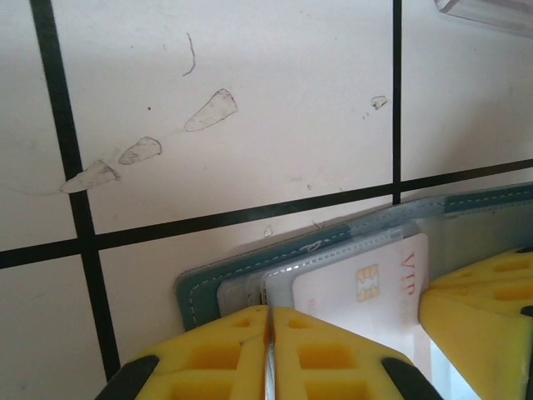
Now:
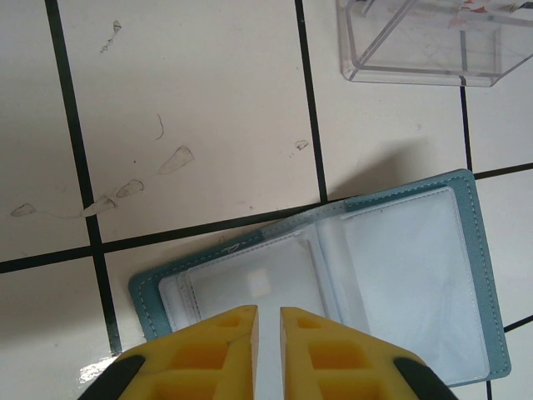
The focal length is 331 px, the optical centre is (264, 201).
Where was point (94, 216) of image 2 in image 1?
[83, 192]
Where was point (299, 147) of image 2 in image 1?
[375, 106]
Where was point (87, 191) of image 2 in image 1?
[72, 152]
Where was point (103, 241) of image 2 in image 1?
[97, 231]
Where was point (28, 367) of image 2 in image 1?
out of view
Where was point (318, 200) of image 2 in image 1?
[390, 180]
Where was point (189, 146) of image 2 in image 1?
[231, 90]
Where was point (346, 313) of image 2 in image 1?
[414, 327]
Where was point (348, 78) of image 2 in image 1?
[442, 9]
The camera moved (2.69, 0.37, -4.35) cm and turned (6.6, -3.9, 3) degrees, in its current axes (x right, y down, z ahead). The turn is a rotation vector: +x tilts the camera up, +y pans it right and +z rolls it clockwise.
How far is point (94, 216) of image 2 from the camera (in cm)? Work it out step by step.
In image 1: (83, 192)
Lens distortion: small
With the camera's turn undone = (83, 192) rotated by (-6.6, 3.9, -3) degrees = (111, 239)
Disparity in y = 239 - 216 = 23 px
Pixels from centre = 239 - 201 = 38 px
Depth = (focal length * move down - pixels from centre * move ahead) / disparity = (331 * 0.37 - 38 * (-4.35)) / 23 = (122.47 - (-165.3)) / 23 = 287.77 / 23 = 12.5 cm
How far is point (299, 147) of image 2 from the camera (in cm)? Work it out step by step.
In image 1: (375, 106)
Lens distortion: small
With the camera's turn undone = (375, 106) rotated by (-6.6, 3.9, -3) degrees = (393, 138)
Disparity in x = 393 - 299 = 94 px
Pixels from centre = 393 - 264 = 129 px
Depth = (focal length * move right - pixels from centre * move ahead) / disparity = (331 * 2.69 - 129 * (-4.35)) / 94 = (890.39 - (-561.15)) / 94 = 1451.54 / 94 = 15.4 cm
